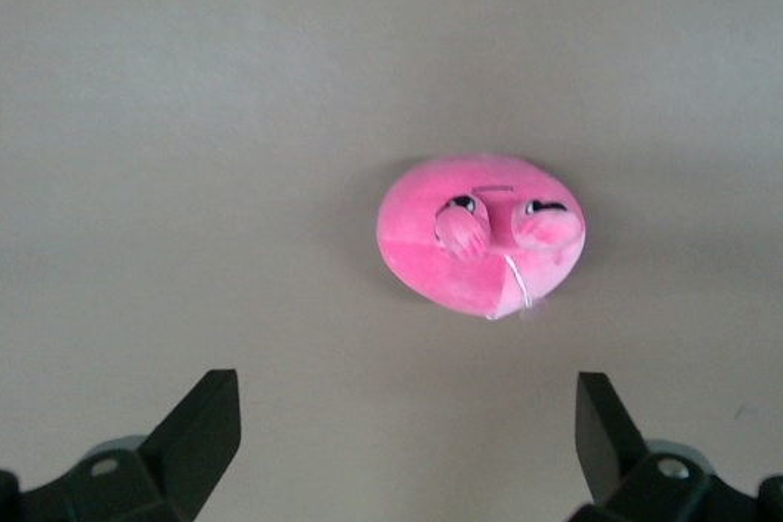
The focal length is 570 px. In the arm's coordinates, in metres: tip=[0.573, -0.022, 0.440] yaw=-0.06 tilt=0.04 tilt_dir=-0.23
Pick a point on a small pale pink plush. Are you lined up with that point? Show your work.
Small pale pink plush: pixel (479, 231)
Where the gripper would land: (415, 226)
Offset right in the image ≈ 0.048 m
Offset up in the image ≈ 0.007 m
Image right, in the arm's axes = (cos(yaw), sin(yaw)) = (cos(-0.06), sin(-0.06)) = (0.998, -0.060)
Image up, in the arm's axes = (-sin(yaw), cos(yaw)) = (0.060, 0.998)
Move = offset right × image right + offset up × image up = 0.048 × (0.998, -0.060) + 0.007 × (0.060, 0.998) = (0.048, 0.004) m
Goal = tip + move = (0.573, -0.022) + (0.048, 0.004) = (0.621, -0.018) m
Distance to move = √(0.048² + 0.004²) = 0.048 m
Lined up (within 0.02 m)? 0.048 ≥ 0.02, so no
